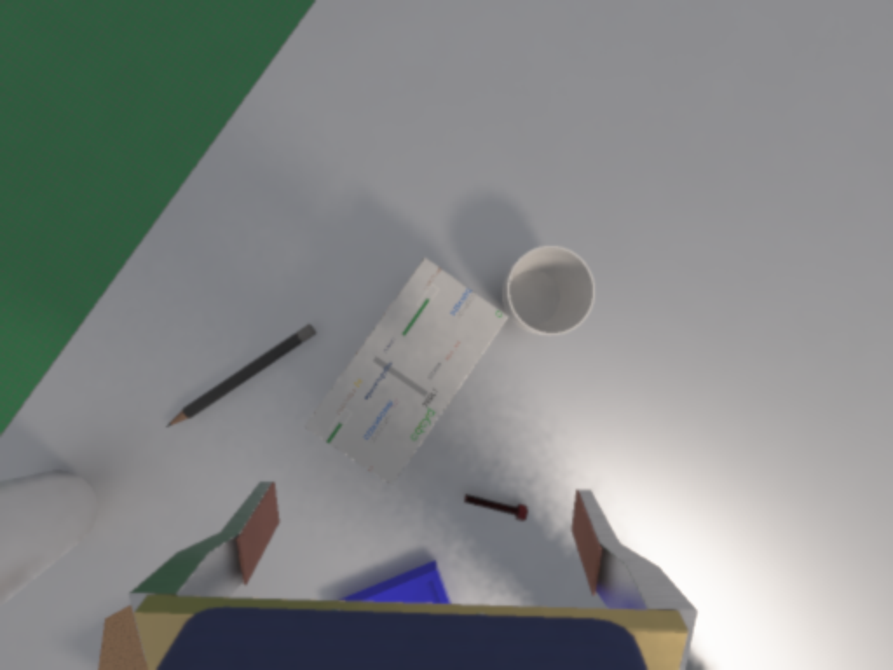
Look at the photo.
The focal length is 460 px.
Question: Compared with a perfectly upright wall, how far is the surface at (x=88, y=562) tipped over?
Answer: 90°

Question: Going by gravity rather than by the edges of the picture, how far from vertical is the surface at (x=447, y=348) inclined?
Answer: 90°

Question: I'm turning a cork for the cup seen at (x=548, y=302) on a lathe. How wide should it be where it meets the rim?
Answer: 4.9 centimeters

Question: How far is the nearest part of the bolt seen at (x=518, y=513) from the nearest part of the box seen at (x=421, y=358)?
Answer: 5.0 centimeters

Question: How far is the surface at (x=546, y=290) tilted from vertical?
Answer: 89°

